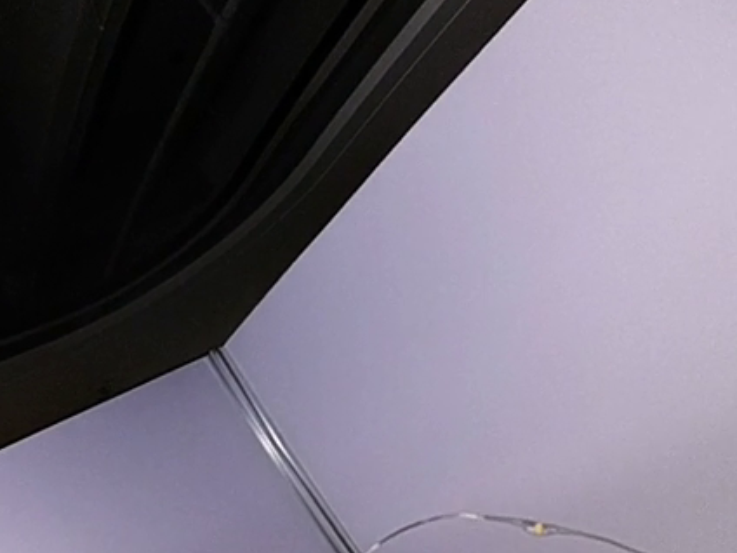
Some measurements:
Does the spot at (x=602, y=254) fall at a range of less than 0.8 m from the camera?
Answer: yes
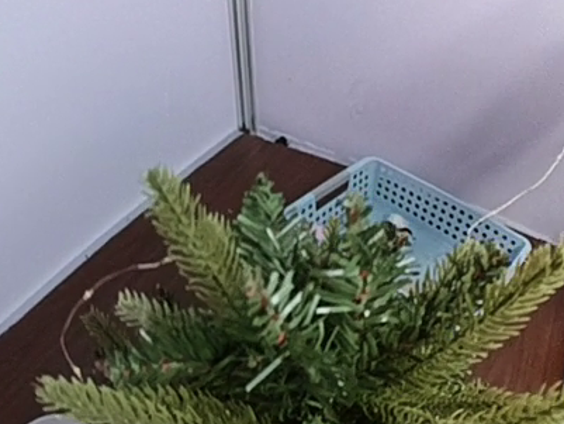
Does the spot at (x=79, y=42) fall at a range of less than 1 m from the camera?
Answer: yes
